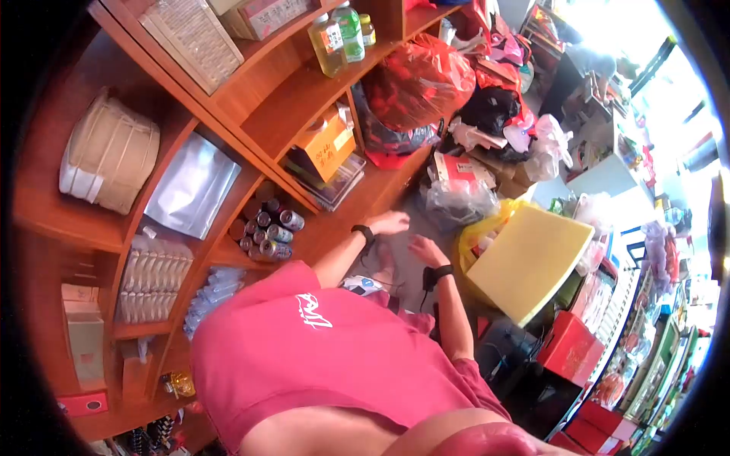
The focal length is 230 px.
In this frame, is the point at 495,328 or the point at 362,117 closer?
the point at 495,328

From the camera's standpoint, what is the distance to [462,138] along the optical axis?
1.166 metres

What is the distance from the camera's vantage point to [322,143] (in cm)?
69.4

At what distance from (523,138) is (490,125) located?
494 mm

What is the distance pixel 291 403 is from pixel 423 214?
61.80 inches

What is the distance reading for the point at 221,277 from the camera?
801 millimetres

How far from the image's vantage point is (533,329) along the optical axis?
2.808 ft

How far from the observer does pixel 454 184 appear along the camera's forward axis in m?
1.098

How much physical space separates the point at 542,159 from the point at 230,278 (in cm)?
174.7

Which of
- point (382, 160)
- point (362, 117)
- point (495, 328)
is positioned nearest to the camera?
point (495, 328)

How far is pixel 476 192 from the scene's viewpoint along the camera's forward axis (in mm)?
1088

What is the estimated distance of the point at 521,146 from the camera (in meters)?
1.092

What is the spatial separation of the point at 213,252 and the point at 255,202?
0.266 meters

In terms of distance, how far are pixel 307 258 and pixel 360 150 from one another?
49.7 cm

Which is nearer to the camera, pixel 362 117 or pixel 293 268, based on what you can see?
pixel 293 268

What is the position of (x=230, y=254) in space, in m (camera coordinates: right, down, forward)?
(-0.525, 0.104, 0.796)

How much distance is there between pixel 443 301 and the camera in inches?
21.82

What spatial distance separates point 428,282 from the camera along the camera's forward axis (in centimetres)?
64.5

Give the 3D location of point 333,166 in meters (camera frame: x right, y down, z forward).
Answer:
(-0.119, -0.229, 0.844)

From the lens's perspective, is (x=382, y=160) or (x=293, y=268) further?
(x=382, y=160)

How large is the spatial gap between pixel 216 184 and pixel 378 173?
63.4 cm

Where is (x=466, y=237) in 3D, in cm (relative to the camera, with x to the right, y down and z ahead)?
(53.3, 4.8, 114.1)

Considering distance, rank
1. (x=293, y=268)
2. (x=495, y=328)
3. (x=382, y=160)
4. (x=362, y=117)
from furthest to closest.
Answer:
(x=382, y=160) > (x=362, y=117) > (x=495, y=328) > (x=293, y=268)
